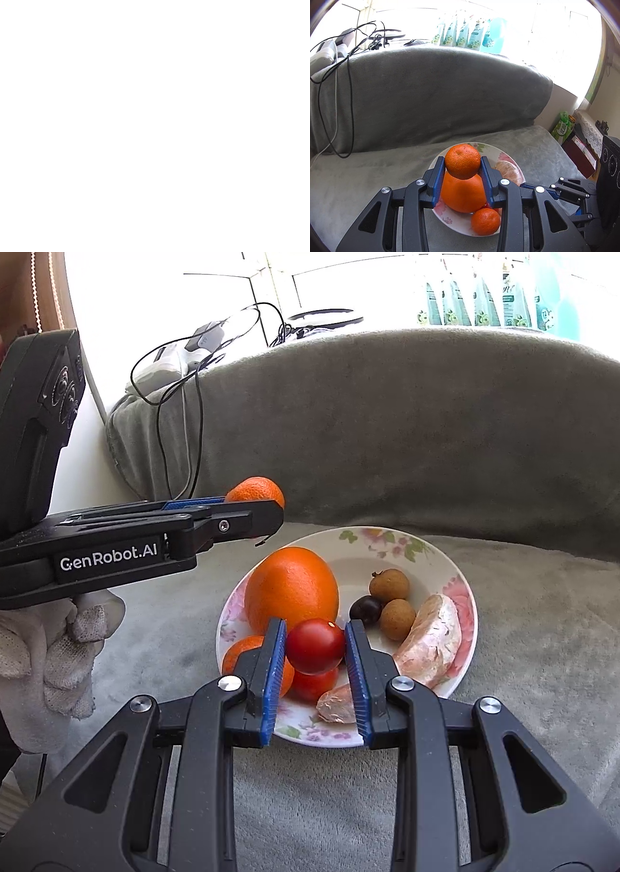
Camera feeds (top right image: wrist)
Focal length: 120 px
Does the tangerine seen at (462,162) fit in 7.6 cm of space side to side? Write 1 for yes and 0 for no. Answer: 1
